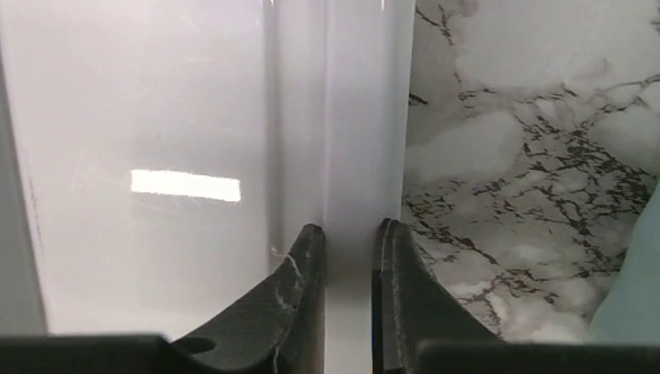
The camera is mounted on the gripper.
| less depth (point (17,249) vs point (149,38)) | Point (149,38). |
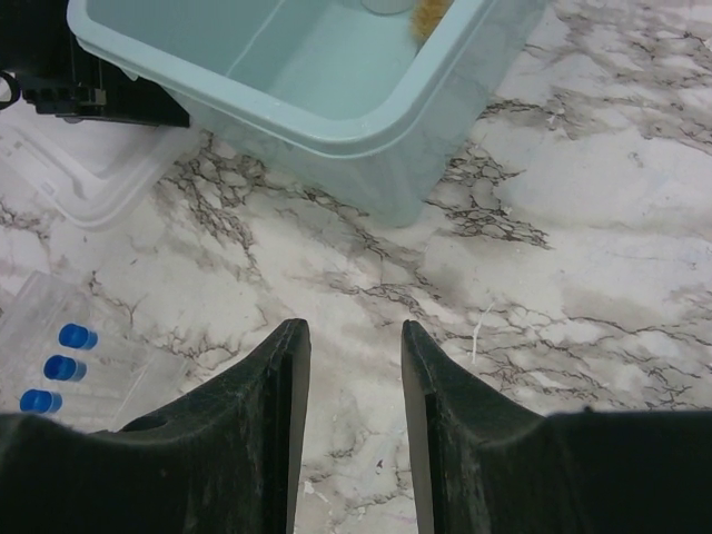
| less depth (point (31,246) vs point (383,217)) | Point (383,217). |
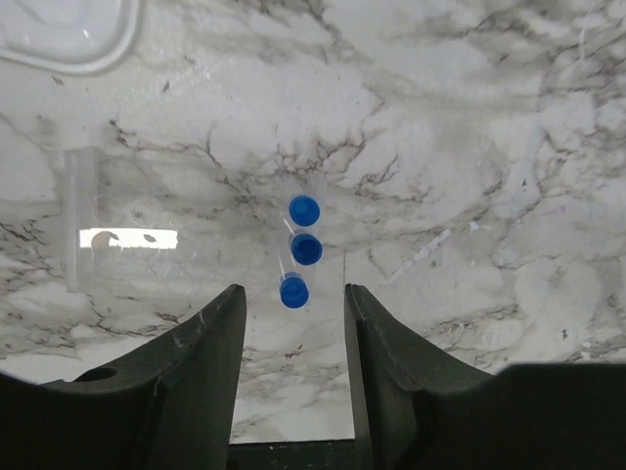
| less depth (point (84,179) vs point (346,377)) | Point (84,179). |
